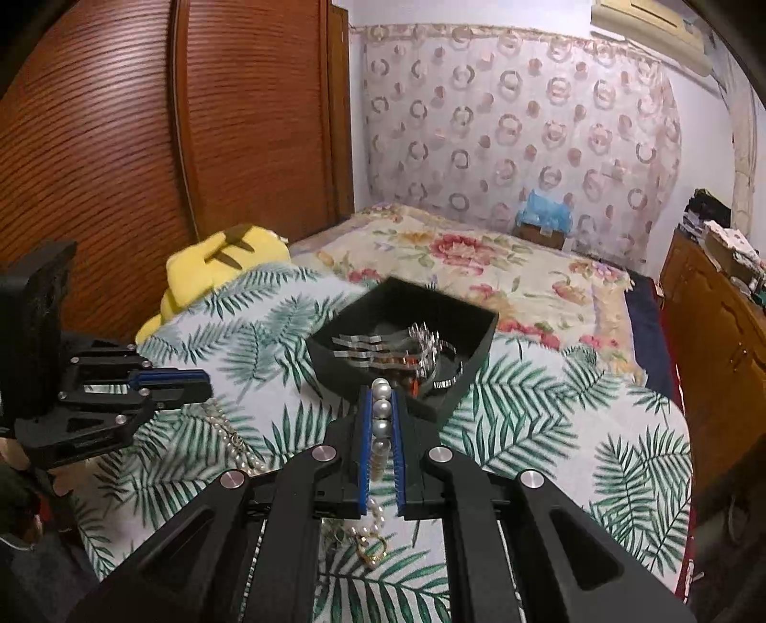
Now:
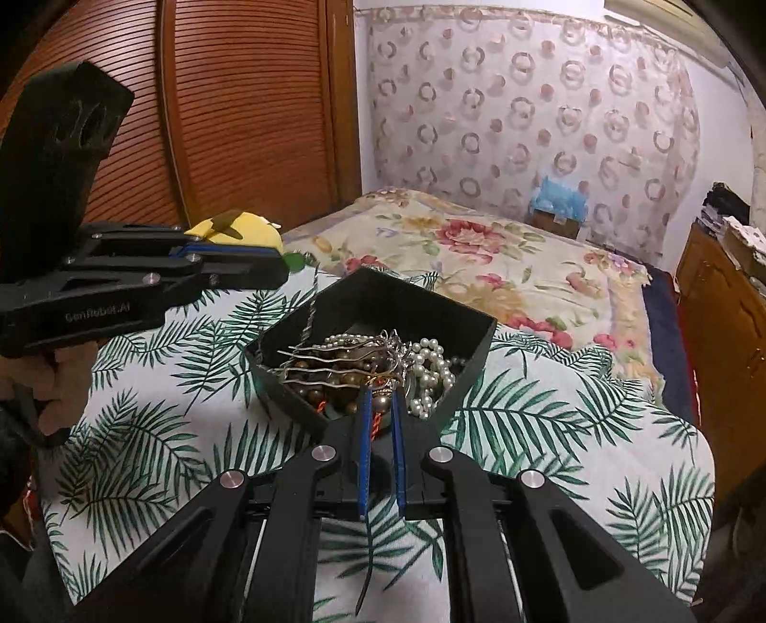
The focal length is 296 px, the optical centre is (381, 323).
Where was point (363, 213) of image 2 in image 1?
[361, 228]
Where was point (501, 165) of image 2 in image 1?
[489, 180]
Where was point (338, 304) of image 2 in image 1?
[370, 304]
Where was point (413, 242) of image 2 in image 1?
[409, 256]
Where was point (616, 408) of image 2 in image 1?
[596, 381]
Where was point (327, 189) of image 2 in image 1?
[325, 203]
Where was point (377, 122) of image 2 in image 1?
[370, 138]
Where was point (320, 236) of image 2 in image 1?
[322, 251]
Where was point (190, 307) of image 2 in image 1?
[225, 312]
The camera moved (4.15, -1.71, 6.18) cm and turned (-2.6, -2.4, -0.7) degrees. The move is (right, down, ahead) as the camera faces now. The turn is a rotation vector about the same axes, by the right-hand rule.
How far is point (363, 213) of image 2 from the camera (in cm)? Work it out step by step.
In image 1: (361, 228)
Lens distortion: small
Without the rotation = (361, 228) rotated by (2.6, 2.4, 0.7) degrees = (374, 213)
Parallax in x = 374 − 363 = 11 px
Pixels from centre = 374 − 381 = -7 px
Depth = (focal length × move right − pixels from centre × move ahead) / parallax = (296 × 4.15 − (-7) × 6.18) / 11 = (1228.4 − (-43.26)) / 11 = 1271.66 / 11 = 115.6 cm
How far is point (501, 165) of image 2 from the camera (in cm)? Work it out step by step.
In image 1: (489, 180)
Lens distortion: too large to triangulate
Estimated depth ≈ 164.7 cm
